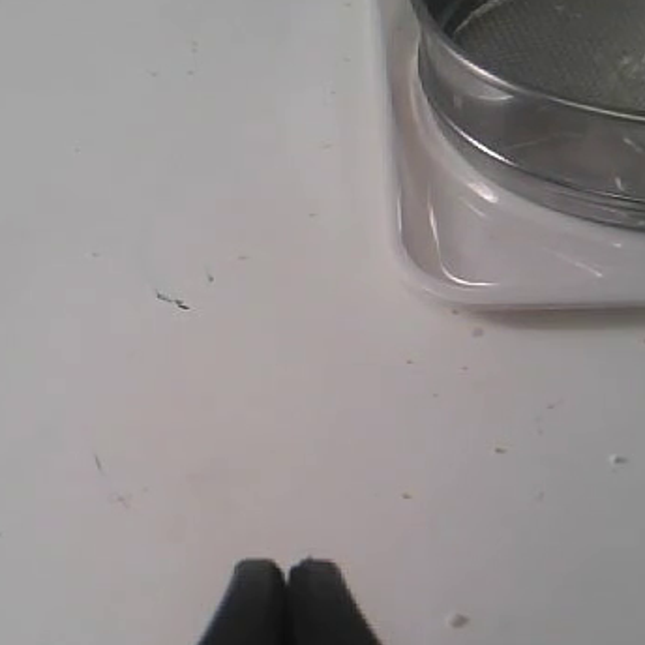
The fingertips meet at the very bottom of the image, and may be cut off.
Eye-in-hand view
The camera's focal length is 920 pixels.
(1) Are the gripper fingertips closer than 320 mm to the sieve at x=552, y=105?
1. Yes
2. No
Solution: 1
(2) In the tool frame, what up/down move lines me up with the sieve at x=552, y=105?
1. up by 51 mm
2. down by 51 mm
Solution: 1
